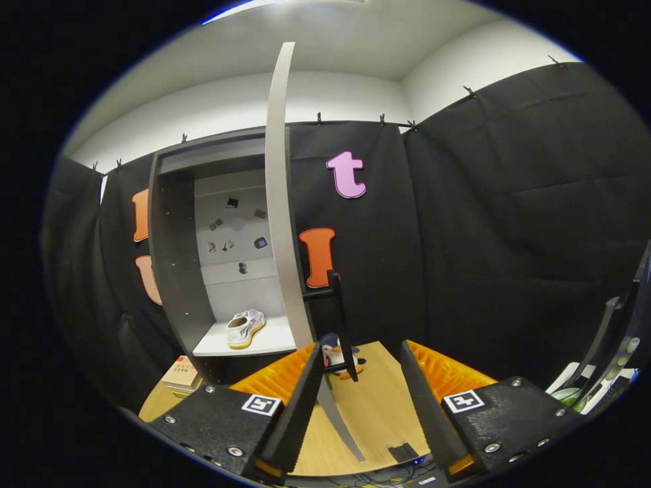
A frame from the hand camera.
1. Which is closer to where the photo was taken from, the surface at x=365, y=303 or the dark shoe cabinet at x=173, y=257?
The dark shoe cabinet at x=173, y=257
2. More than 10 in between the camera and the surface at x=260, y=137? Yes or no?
Yes
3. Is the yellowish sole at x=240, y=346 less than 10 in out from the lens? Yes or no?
No
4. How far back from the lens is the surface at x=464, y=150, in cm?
80.2 cm
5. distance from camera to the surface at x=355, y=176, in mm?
1145 mm
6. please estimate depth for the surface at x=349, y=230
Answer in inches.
44.2 in
